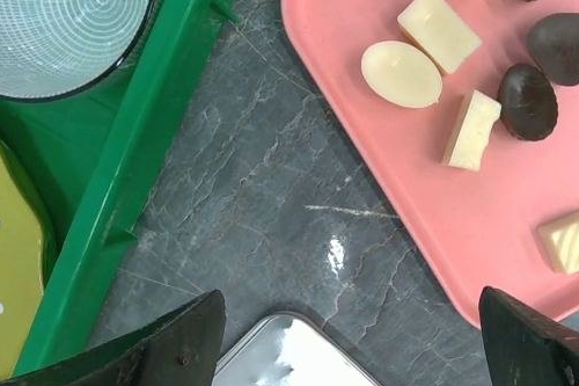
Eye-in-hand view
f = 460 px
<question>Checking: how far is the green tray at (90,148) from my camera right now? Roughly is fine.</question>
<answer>~24 cm.</answer>
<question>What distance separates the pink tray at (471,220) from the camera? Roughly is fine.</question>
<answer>~24 cm.</answer>
